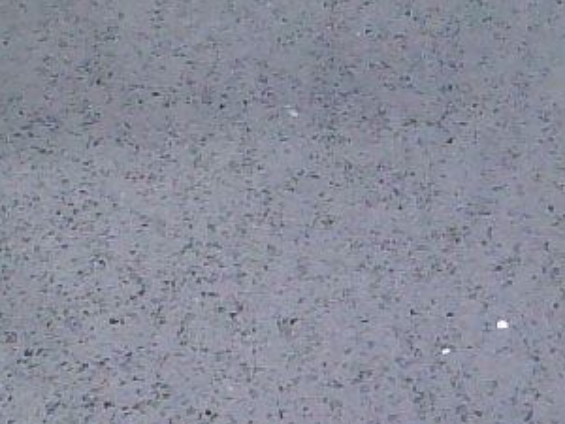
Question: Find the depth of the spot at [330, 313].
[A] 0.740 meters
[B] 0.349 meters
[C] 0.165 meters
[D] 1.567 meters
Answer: [B] 0.349 meters

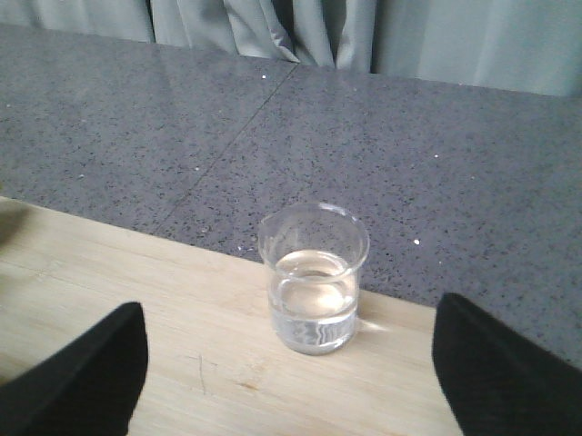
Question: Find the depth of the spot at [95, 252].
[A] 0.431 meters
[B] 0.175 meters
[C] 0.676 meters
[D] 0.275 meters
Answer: [D] 0.275 meters

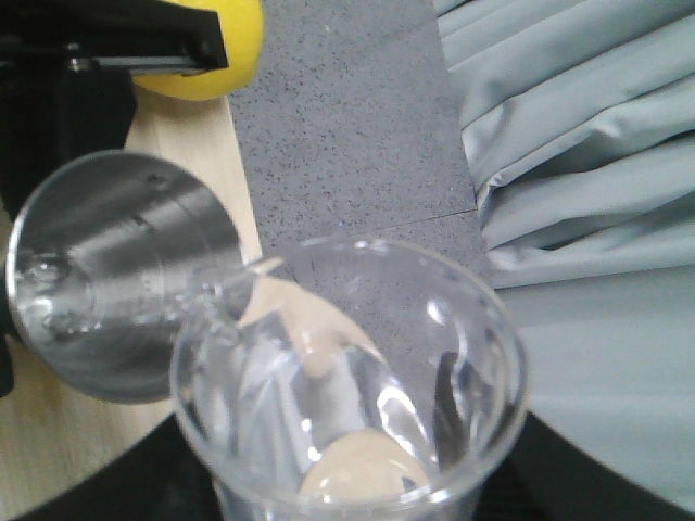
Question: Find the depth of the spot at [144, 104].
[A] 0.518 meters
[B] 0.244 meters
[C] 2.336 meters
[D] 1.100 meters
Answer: [B] 0.244 meters

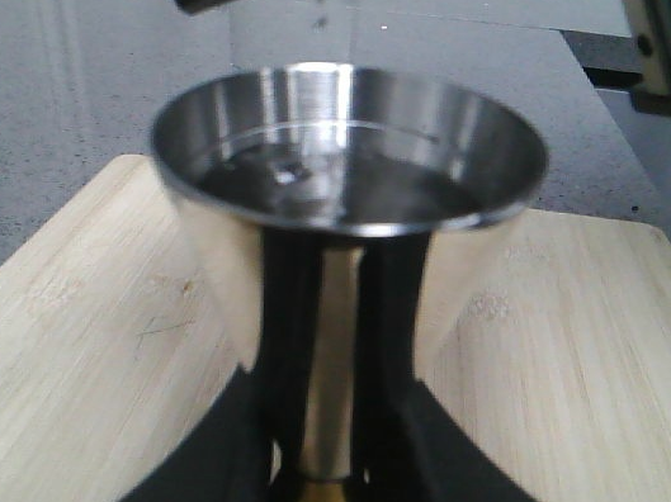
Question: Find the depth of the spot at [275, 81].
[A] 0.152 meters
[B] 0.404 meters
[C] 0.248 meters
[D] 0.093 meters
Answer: [D] 0.093 meters

